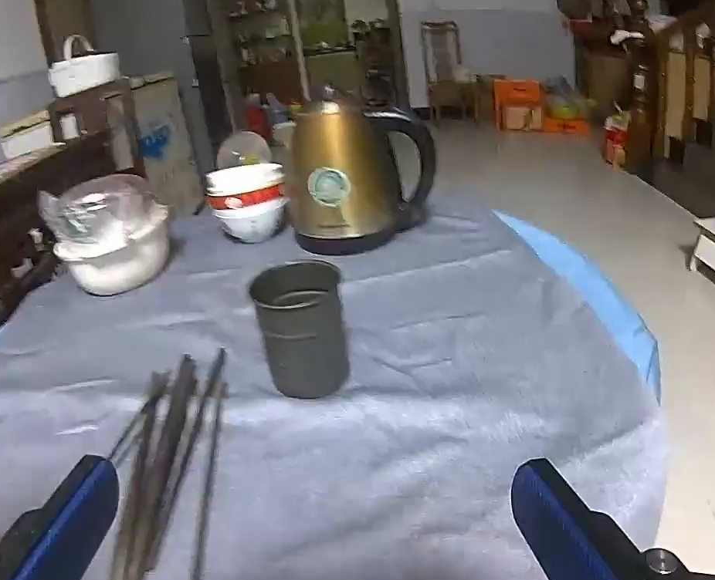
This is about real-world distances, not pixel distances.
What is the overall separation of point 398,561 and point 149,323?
1.395 ft

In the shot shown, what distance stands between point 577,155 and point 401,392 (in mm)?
3709

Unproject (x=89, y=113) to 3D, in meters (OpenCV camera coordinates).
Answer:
(-0.938, -0.654, 1.423)

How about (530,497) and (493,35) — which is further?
(493,35)

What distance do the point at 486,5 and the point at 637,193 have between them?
2607mm

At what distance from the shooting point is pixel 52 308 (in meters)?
0.616

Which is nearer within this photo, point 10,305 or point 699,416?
point 10,305

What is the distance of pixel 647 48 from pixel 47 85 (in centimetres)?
361.7

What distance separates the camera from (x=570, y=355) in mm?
411

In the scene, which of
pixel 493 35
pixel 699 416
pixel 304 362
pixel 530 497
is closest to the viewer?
pixel 530 497

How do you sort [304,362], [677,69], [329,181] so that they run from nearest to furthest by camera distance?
[304,362]
[329,181]
[677,69]

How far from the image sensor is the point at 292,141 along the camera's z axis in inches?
22.69

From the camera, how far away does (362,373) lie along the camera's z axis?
429mm

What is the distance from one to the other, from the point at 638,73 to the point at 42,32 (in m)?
3.650

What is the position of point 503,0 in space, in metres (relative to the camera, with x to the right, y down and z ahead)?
(1.508, -2.891, 3.941)

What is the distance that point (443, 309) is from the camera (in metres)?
0.510

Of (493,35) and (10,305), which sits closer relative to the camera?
(10,305)

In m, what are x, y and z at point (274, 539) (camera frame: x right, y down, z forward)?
(-0.052, 0.164, 0.278)

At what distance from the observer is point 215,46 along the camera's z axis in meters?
3.247

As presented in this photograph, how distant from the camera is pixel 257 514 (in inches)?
11.76

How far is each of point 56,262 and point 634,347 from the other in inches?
37.65

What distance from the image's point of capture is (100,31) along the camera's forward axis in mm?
2418

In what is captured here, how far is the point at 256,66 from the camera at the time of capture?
4294 mm
